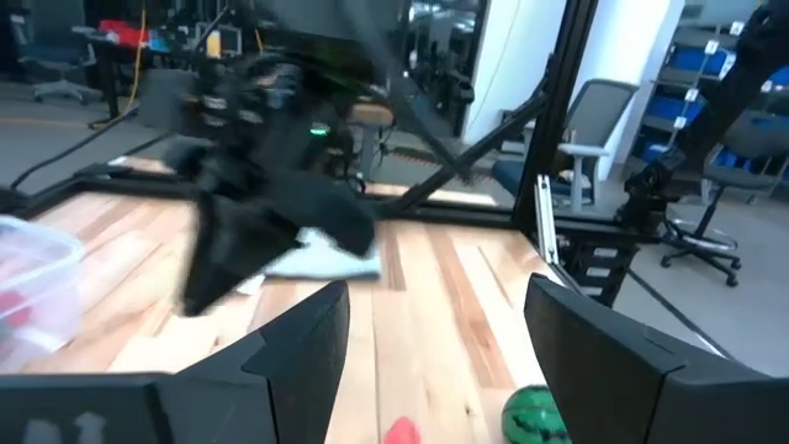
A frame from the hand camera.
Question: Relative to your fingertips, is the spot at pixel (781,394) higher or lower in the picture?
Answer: lower

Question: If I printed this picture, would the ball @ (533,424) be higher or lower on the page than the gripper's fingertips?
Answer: lower

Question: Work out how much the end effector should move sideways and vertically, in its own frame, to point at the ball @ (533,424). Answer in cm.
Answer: 8.3 centimetres right and 16.8 centimetres down

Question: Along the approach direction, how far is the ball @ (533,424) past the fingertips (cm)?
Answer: 11.5 centimetres

